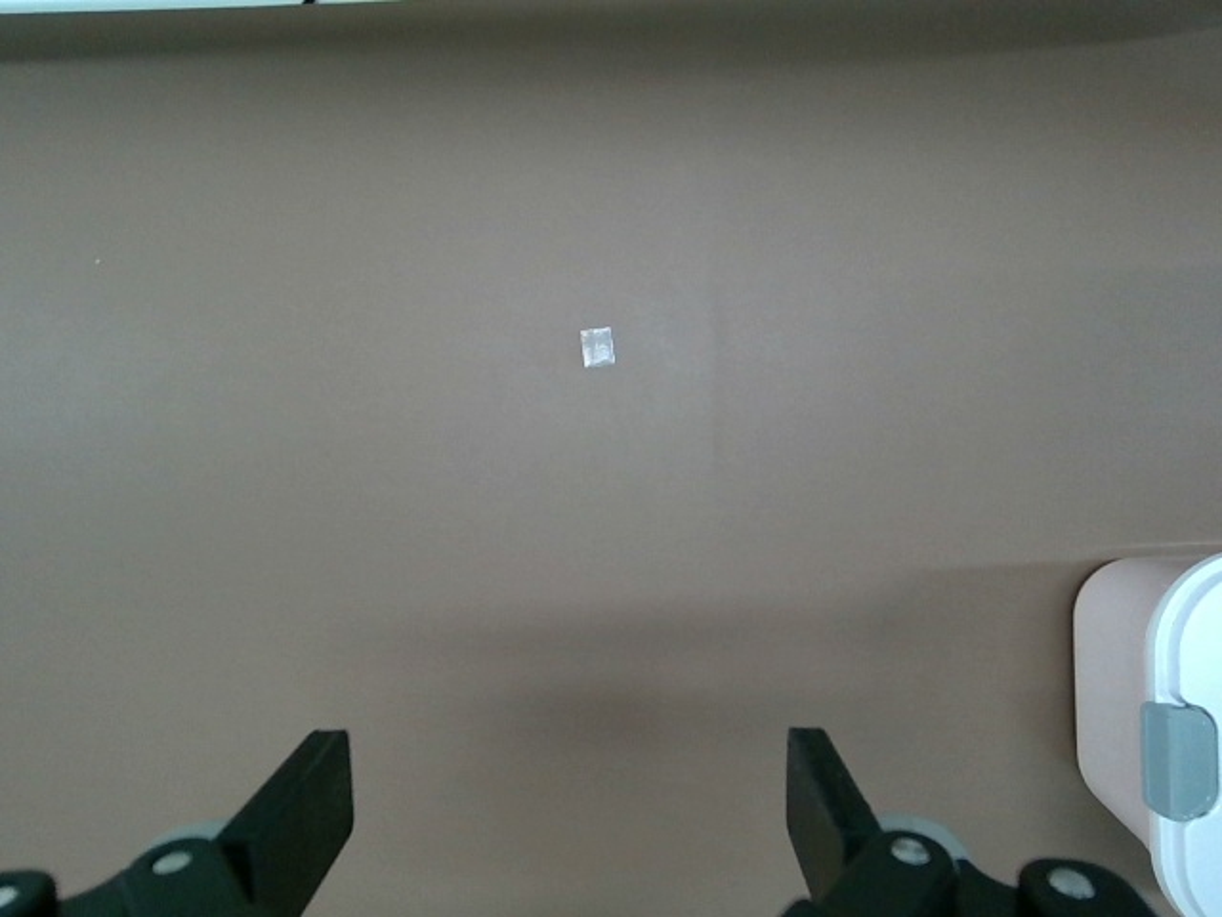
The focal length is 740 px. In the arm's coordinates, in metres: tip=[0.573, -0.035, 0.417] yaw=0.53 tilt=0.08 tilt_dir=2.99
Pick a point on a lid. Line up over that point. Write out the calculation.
Lid: pixel (1180, 715)
Spot straight below the gripper: (637, 525)
Offset right in the picture ~ 0.314 m
Offset up in the picture ~ -0.098 m
Picture right, in the arm's axes = (cos(yaw), sin(yaw)) = (cos(0.53), sin(0.53)) = (0.863, 0.506)
Picture up, in the arm's axes = (-sin(yaw), cos(yaw)) = (-0.506, 0.863)
Move = offset right * picture right + offset up * picture up = 0.314 * (0.863, 0.506) + (-0.098) * (-0.506, 0.863) = (0.321, 0.074) m
Target = tip + move = (0.573, -0.035) + (0.321, 0.074) = (0.894, 0.039) m
Distance to move = sqrt(0.321**2 + 0.074**2) = 0.329 m
Lined up to begin with (within 0.02 m)? 0.329 >= 0.02, so no
